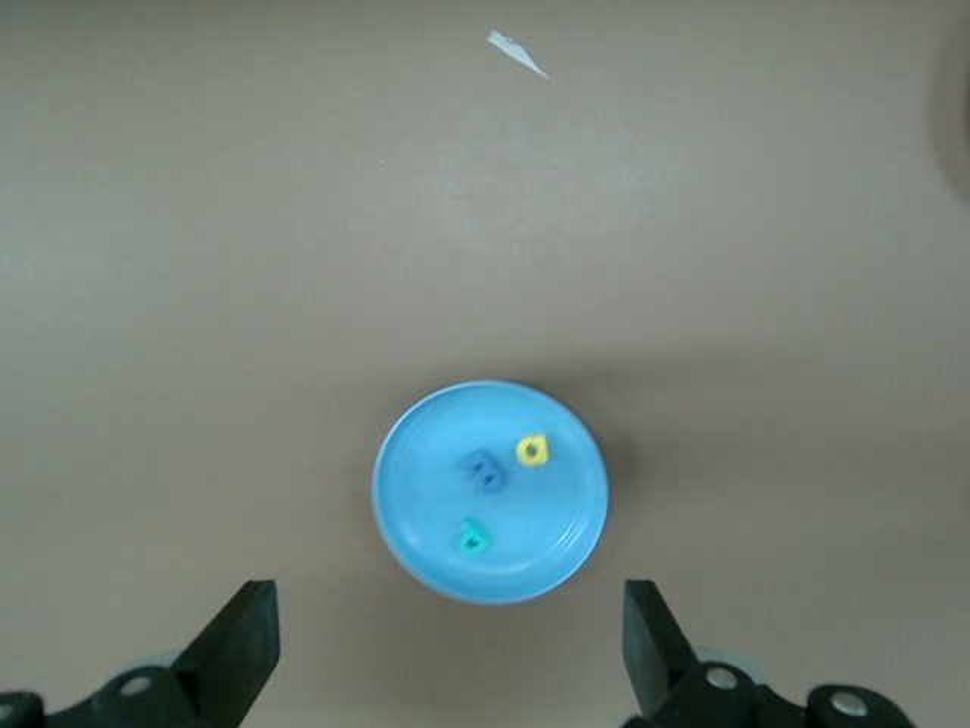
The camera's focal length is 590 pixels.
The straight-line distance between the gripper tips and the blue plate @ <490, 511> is 359 millimeters.
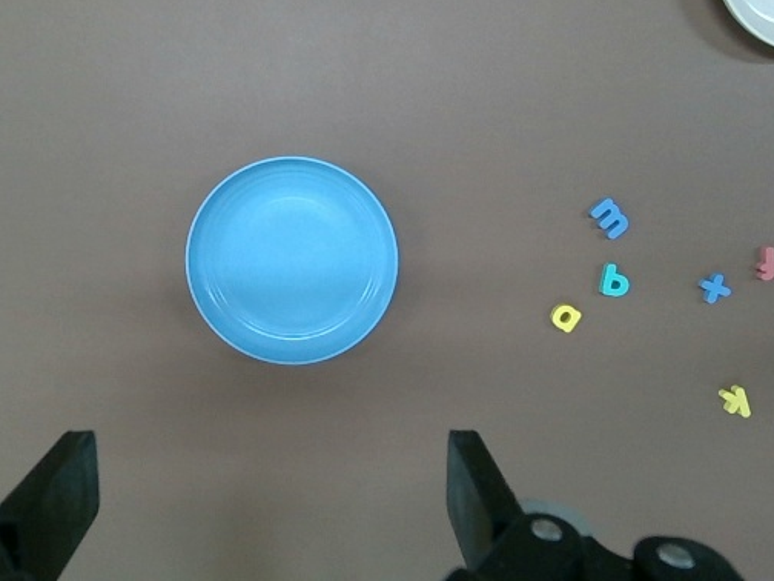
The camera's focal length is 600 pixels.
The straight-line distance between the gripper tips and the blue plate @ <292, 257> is 411 millimeters.
